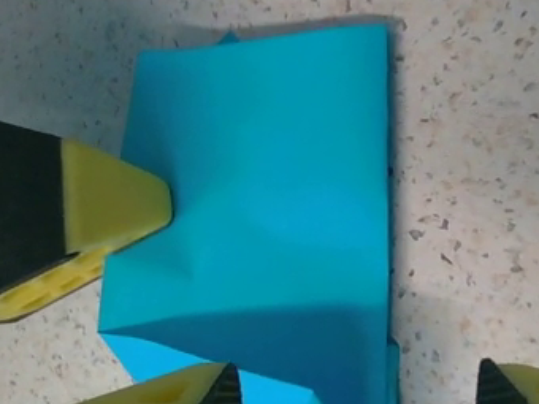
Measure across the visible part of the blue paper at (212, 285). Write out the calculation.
Actual size ≈ 9.2 cm
Edge pixels: (104, 289), (387, 280)
Apparent size = √((387 - 104)² + (289 - 280)²) = 283 px
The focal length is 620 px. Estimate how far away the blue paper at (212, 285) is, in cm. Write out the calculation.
Depth = focal length × actual size / apparent size = 620 × 9.2 / 283 = 20.2 cm
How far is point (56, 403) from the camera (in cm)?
27.6
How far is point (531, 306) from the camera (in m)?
0.169
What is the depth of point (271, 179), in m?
0.203
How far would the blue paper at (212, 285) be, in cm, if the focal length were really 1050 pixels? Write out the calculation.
Depth = focal length × actual size / apparent size = 1050 × 9.2 / 283 = 34.1 cm
